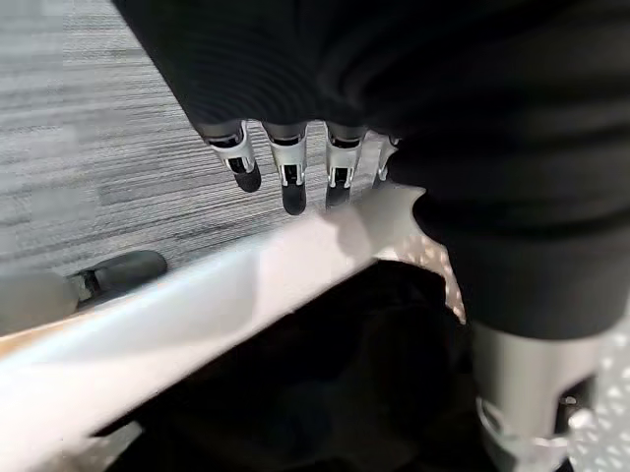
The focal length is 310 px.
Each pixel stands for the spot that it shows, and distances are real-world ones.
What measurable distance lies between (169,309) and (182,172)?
500 mm

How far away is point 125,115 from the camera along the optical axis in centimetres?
51.8

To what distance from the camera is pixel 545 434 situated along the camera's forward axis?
0.247 feet

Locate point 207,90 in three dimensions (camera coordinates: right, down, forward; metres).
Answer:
(-0.026, -0.037, 0.070)

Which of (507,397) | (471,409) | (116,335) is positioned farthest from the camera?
(471,409)

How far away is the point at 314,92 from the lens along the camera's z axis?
65mm

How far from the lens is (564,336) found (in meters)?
0.064

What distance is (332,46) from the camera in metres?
0.052

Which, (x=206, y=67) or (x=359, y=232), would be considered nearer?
(x=206, y=67)

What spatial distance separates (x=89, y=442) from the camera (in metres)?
0.123

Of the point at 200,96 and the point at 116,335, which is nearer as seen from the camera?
the point at 200,96

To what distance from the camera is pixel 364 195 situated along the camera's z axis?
0.126 metres

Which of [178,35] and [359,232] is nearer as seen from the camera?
[178,35]

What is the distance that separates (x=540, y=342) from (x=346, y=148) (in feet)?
0.267

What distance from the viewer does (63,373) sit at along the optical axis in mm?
93

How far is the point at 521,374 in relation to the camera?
0.240 ft

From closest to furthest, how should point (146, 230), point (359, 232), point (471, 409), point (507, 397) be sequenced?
point (507, 397), point (359, 232), point (471, 409), point (146, 230)

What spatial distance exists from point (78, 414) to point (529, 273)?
0.419ft

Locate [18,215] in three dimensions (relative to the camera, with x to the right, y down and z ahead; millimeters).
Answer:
(-449, -57, 459)

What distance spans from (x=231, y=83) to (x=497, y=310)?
0.252ft

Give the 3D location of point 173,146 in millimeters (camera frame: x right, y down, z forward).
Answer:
(-253, -187, 536)

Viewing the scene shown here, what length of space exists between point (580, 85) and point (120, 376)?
12.8cm
